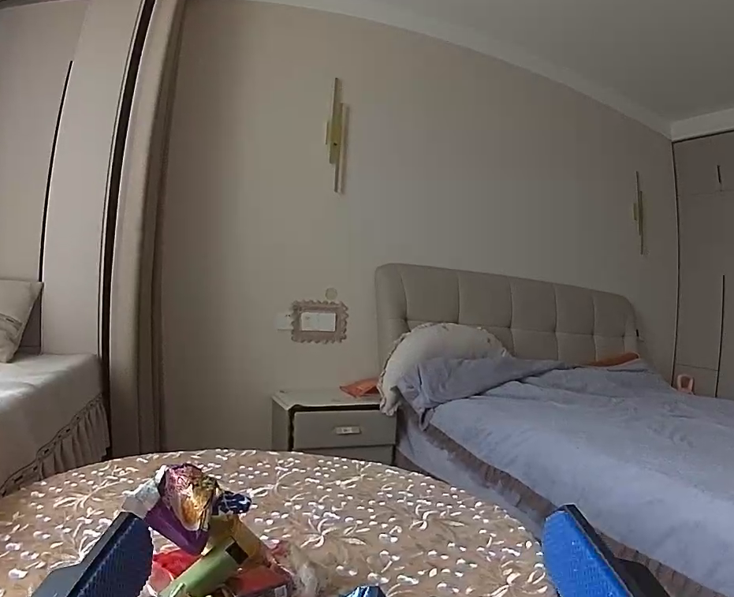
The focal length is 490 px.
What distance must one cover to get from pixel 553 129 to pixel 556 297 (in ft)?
3.540

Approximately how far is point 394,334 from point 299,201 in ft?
2.490

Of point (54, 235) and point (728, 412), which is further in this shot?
point (728, 412)

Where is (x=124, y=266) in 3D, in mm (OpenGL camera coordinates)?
(-831, 138, -1541)

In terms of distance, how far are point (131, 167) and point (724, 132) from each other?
12.653 feet

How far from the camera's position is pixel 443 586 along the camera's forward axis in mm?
434

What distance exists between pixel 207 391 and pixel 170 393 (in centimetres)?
16.9

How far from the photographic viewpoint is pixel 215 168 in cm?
208.7

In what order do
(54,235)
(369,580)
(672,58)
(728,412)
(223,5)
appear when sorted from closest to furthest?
(369,580) < (54,235) < (728,412) < (223,5) < (672,58)

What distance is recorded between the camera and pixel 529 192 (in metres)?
2.707

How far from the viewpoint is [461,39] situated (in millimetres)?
2558

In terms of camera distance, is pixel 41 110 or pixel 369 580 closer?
pixel 369 580

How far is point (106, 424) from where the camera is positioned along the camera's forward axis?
149.6 centimetres

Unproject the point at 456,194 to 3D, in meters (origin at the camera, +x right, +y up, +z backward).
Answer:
(0.475, 0.563, -2.530)

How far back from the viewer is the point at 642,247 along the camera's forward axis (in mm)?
3082

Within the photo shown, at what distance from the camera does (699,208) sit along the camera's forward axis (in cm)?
308.5

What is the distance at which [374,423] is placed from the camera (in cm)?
191.5

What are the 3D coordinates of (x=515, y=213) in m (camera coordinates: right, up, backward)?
(0.838, 0.504, -2.667)

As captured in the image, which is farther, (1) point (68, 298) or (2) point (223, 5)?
(2) point (223, 5)

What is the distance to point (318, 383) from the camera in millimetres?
2249

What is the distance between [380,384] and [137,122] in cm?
140.1

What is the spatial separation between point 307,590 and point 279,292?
73.42 inches

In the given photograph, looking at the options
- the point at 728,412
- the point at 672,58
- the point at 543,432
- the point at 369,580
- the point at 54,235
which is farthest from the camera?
the point at 672,58
